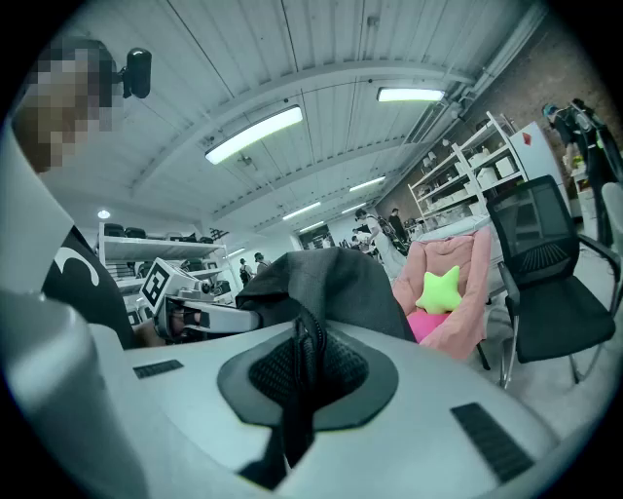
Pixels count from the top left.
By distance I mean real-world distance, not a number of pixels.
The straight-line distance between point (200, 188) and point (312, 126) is 224 cm.
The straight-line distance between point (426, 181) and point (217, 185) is 508 cm.
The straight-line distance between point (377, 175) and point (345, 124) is 304 cm.
